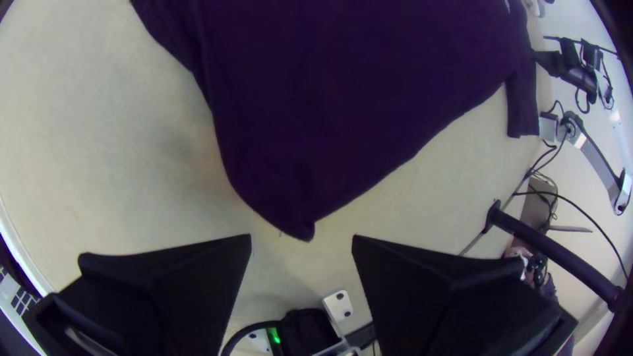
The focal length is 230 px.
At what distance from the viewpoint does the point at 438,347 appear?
4.0cm

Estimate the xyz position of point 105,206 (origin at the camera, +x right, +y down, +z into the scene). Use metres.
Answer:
(-0.139, 0.017, 0.118)

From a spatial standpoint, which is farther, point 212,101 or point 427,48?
point 427,48

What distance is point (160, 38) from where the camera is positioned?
0.098 m

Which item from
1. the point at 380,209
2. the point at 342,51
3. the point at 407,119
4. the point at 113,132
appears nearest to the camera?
the point at 113,132

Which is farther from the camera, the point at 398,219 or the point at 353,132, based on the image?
the point at 398,219

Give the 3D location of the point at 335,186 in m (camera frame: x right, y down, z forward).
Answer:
(0.026, 0.003, 0.164)

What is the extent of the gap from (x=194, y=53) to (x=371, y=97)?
0.404ft

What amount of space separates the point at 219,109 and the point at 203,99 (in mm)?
13

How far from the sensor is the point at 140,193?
4.94 inches

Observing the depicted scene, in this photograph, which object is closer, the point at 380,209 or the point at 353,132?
the point at 353,132

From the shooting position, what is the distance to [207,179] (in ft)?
0.454

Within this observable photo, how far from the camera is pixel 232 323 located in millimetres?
183

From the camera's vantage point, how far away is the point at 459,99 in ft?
0.588

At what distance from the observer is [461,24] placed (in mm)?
156

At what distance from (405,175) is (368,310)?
0.568ft

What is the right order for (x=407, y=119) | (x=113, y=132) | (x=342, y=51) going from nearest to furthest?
(x=113, y=132) < (x=342, y=51) < (x=407, y=119)

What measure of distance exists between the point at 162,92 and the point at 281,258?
0.147 metres

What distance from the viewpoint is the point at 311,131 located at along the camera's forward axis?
0.478 feet

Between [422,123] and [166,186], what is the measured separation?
20.4 cm

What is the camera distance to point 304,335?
0.172 m

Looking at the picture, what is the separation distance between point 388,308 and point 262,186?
0.104 metres

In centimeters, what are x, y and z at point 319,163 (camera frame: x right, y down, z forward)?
(1.3, -1.3, 15.3)
